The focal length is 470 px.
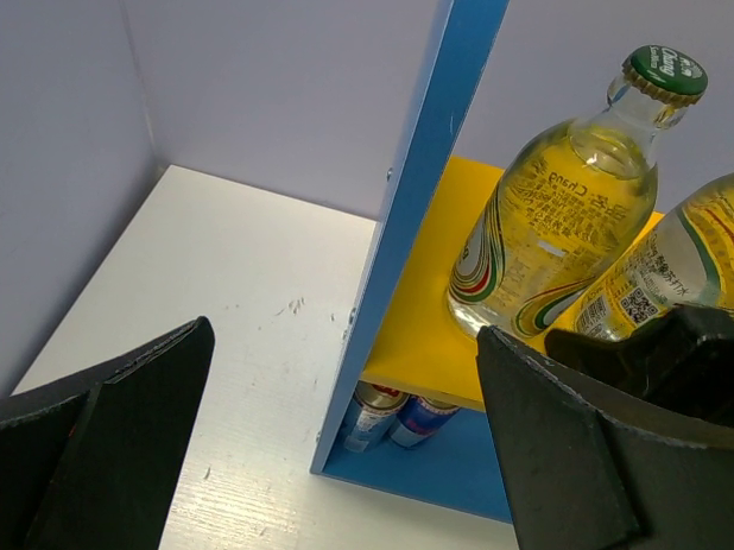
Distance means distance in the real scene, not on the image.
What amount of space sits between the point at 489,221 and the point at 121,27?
0.489 meters

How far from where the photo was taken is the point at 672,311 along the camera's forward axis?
172mm

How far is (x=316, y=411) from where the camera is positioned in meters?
0.515

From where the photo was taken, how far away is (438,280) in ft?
0.986

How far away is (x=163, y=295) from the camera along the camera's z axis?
1.841 feet

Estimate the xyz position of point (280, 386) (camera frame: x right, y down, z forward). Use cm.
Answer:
(-9.8, 12.6, 52.4)

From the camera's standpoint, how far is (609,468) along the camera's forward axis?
0.071 metres

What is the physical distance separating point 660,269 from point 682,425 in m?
0.182

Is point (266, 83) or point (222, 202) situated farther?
point (222, 202)

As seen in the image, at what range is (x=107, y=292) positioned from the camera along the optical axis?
550mm

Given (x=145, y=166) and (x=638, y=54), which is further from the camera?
(x=145, y=166)

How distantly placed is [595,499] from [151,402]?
0.305ft

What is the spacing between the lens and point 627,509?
0.219 feet

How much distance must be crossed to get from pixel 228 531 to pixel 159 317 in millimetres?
249

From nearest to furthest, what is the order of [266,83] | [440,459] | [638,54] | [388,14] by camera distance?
[638,54] < [388,14] < [440,459] < [266,83]

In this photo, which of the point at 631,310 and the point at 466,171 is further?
the point at 466,171

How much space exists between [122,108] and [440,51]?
553 millimetres

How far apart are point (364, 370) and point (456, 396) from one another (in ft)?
0.177

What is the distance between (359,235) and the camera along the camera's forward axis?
0.669 metres

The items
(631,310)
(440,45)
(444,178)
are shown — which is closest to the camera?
(440,45)

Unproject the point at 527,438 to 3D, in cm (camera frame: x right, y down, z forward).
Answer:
(3.6, 3.7, 10.5)

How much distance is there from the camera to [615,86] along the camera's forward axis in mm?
169

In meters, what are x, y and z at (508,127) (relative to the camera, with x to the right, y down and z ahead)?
(0.158, -0.164, 0.519)
